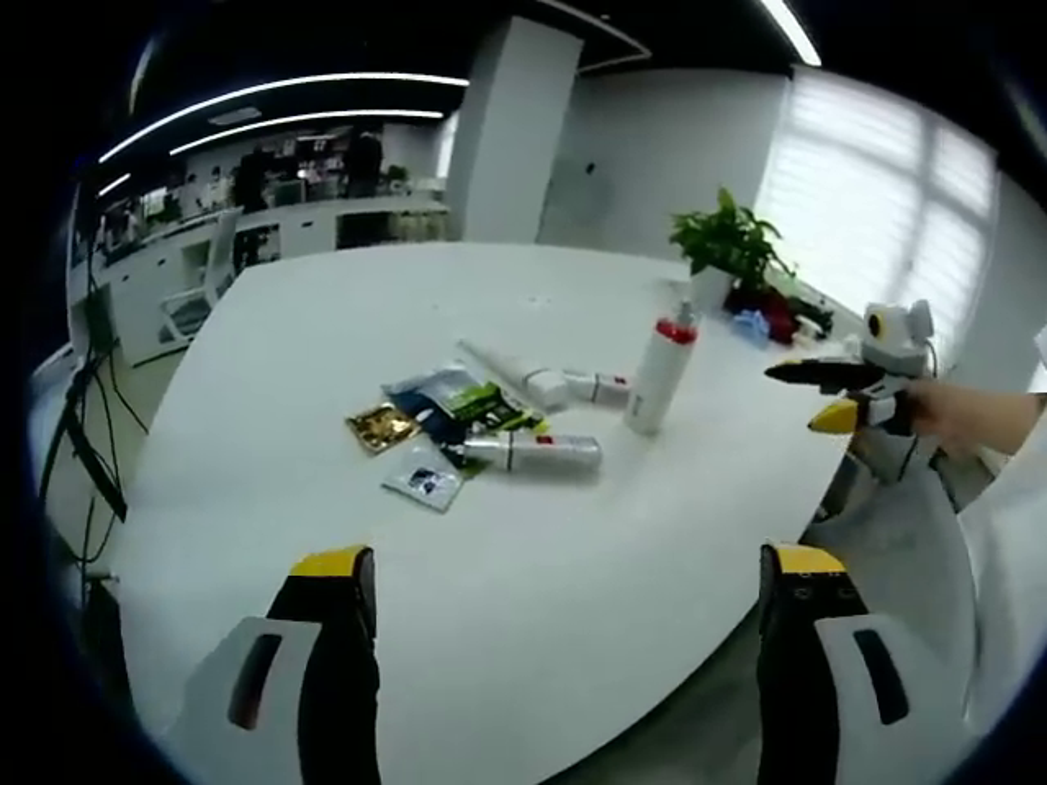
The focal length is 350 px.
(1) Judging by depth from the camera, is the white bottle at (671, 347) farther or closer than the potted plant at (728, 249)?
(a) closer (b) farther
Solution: a
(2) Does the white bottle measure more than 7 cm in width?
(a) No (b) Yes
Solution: a
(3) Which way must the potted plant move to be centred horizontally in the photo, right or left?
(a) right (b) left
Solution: b
